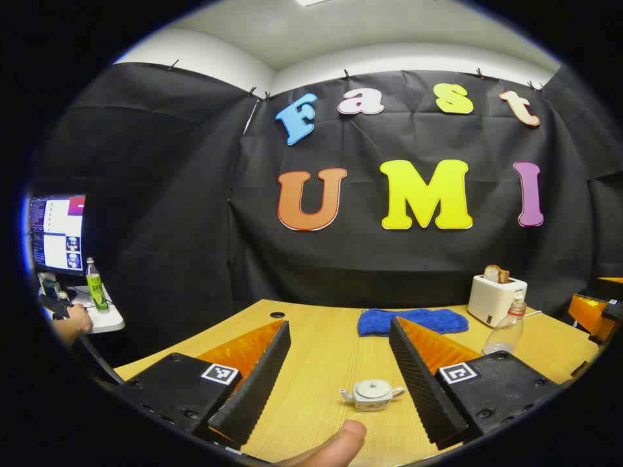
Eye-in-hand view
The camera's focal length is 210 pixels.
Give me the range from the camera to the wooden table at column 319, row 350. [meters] 0.443 m
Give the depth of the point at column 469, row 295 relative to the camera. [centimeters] 57.1 cm
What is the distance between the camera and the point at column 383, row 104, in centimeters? 74.2 cm
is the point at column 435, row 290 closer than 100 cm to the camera yep
